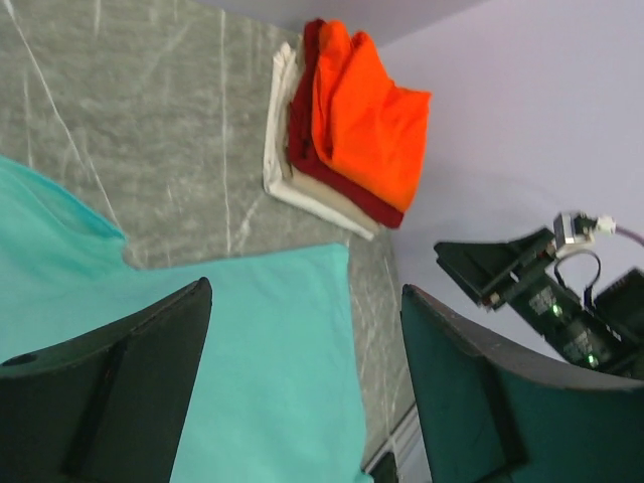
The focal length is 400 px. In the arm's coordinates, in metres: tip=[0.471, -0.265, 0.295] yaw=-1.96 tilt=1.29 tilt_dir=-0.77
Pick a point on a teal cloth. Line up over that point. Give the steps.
Teal cloth: at (276, 413)
Going straight down, the gripper lands at: (47, 308)
Offset right in the picture ≈ 0.276 m
Offset up in the picture ≈ -0.117 m
Picture right, in the arm's axes = (cos(yaw), sin(yaw)) = (cos(-1.96), sin(-1.96)) = (-0.379, -0.925)
Picture up, in the arm's axes = (-sin(yaw), cos(yaw)) = (0.925, -0.379)
Move = offset right * picture right + offset up * picture up = 0.276 * (-0.379, -0.925) + (-0.117) * (0.925, -0.379) = (-0.213, -0.211) m
Target = tip + move = (0.471, -0.265) + (-0.213, -0.211) = (0.258, -0.476) m
Distance to move = sqrt((-0.213)^2 + (-0.211)^2) = 0.300 m
Lined up before moving (within 0.02 m)? 0.300 >= 0.02, so no
